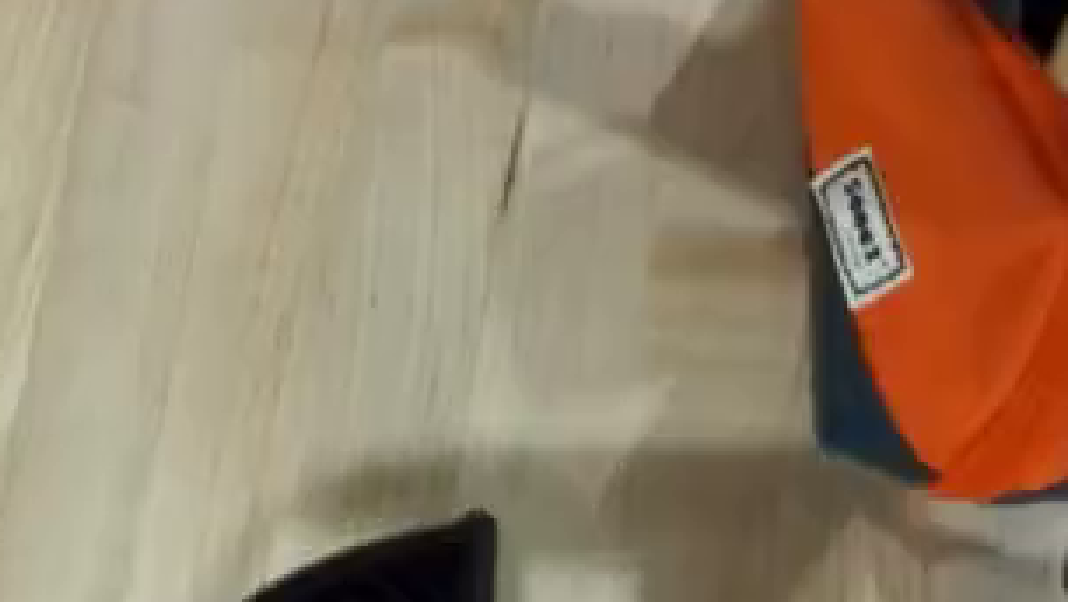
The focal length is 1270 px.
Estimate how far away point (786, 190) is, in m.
0.37
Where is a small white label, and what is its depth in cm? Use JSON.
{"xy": [852, 197], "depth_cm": 32.3}
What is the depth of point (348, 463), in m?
0.38
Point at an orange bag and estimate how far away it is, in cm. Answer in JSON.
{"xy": [1041, 285], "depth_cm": 28.8}
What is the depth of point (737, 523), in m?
0.36
